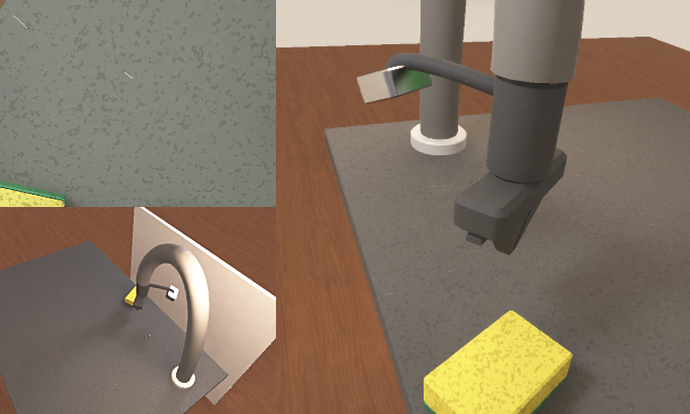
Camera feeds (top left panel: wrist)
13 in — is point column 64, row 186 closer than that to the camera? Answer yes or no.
Yes.
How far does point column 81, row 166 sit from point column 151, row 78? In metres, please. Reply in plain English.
The Euclidean distance from point column 151, row 78 to point column 81, row 166 measures 0.077 m.
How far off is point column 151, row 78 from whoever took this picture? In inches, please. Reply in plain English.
In camera coordinates, point column 151, row 78 has a depth of 7.4 in.
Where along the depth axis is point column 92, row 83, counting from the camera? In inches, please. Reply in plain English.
Point column 92, row 83 appears at a camera distance of 7.4 in.
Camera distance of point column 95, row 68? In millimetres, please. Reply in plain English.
From the viewpoint of this photo, point column 95, row 68 is 183 mm away.
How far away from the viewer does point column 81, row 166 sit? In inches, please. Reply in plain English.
Point column 81, row 166 appears at a camera distance of 8.2 in.
